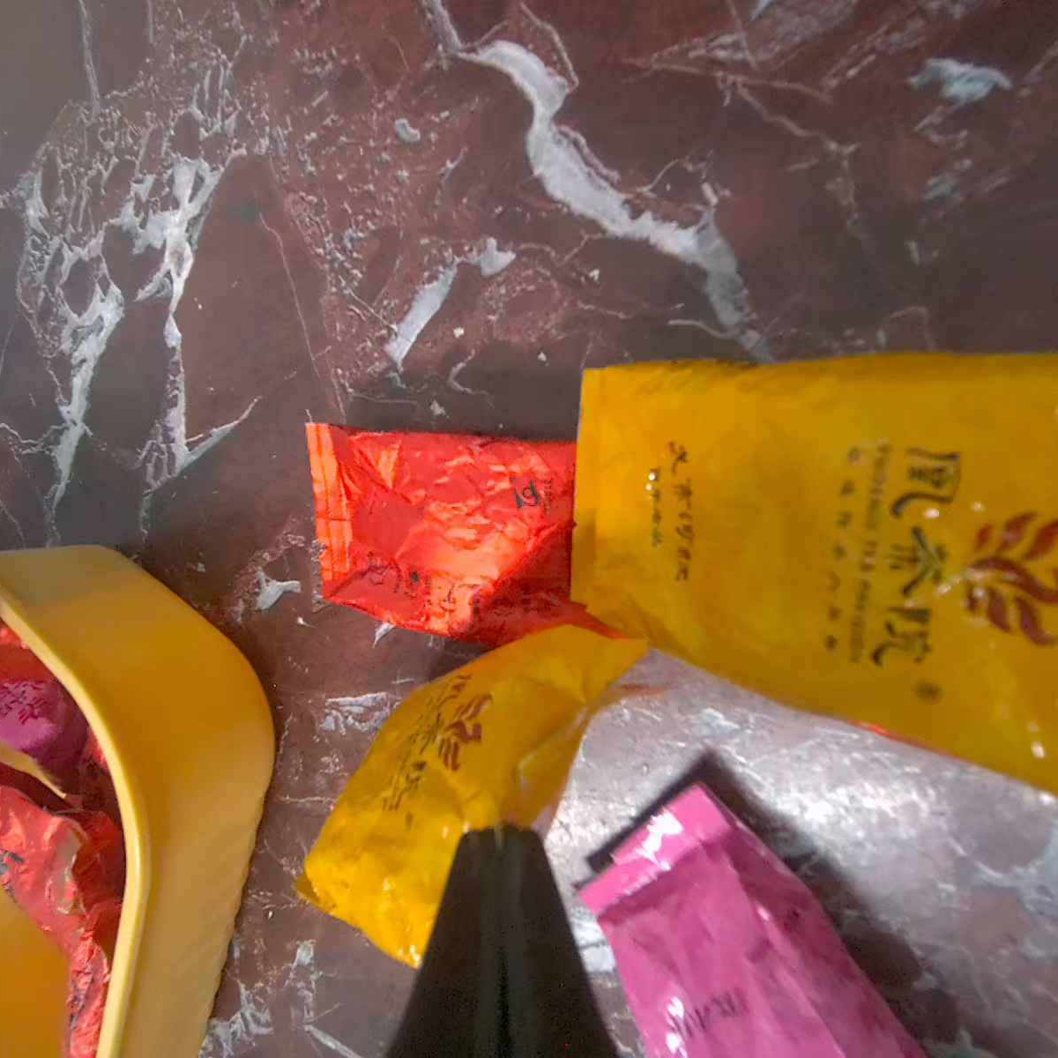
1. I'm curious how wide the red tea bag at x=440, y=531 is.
Approximately 5.3 cm.
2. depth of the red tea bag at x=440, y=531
Approximately 15.9 cm.
